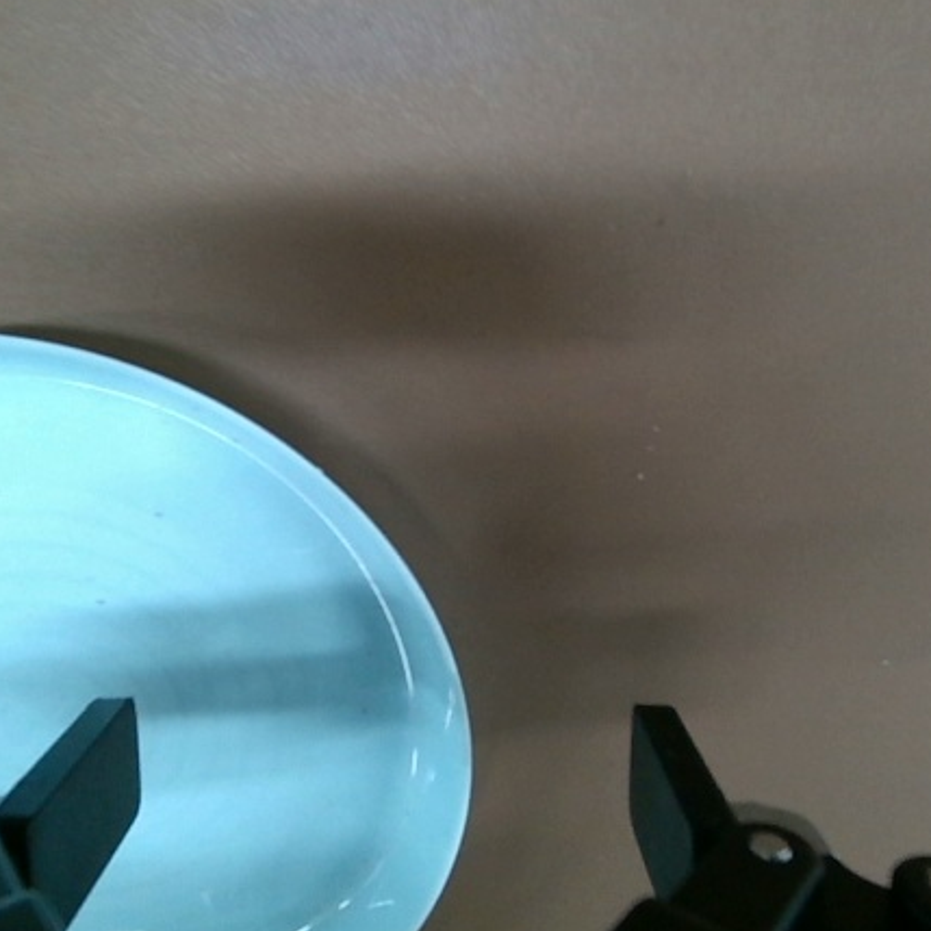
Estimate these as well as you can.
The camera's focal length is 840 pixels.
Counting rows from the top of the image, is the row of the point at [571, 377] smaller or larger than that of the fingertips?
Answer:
smaller
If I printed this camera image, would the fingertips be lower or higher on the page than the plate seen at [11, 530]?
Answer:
lower
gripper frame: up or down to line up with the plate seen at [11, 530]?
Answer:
up
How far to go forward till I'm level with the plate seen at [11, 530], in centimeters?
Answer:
0.9 cm
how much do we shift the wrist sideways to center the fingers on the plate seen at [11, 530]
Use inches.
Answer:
3.0 in left
